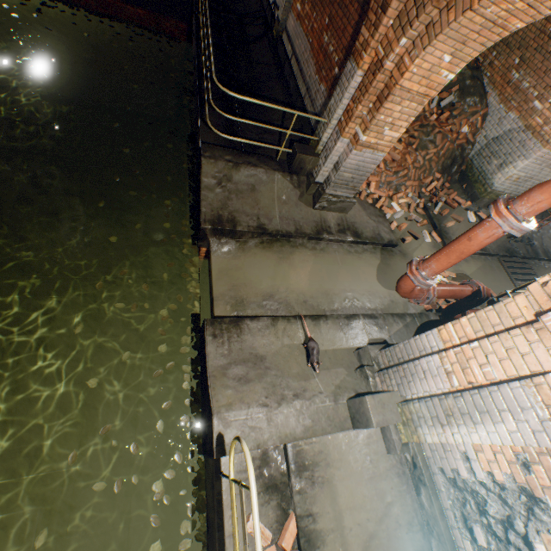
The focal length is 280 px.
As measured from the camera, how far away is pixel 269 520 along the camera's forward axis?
299 cm

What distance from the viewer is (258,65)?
24.9 feet

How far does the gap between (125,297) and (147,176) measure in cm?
528

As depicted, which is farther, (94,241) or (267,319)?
(94,241)

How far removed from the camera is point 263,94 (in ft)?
22.8

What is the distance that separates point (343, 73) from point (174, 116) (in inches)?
385

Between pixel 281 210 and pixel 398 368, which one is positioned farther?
pixel 281 210

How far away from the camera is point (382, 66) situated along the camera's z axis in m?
3.89

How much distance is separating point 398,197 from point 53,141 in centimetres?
1235

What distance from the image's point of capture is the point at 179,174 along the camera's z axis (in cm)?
1095

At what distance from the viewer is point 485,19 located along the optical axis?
3012mm

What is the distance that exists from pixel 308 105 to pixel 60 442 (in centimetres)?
976

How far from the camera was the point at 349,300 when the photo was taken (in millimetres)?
5152

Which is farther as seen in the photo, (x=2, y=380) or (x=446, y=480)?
(x=2, y=380)

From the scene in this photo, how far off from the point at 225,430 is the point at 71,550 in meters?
6.07

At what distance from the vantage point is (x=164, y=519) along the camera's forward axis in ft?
19.9

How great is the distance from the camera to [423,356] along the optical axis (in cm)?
334

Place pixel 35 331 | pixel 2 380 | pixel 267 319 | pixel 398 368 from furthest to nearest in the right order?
pixel 35 331 > pixel 2 380 > pixel 267 319 > pixel 398 368

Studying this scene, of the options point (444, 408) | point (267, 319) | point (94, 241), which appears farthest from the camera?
point (94, 241)

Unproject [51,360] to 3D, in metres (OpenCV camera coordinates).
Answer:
(-5.99, 2.26, 7.36)

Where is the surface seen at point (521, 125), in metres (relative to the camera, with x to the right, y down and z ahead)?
(6.05, -3.70, 6.79)

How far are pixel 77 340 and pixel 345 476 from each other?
7743 millimetres

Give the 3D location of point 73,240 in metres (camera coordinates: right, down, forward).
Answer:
(-6.68, -1.15, 9.12)
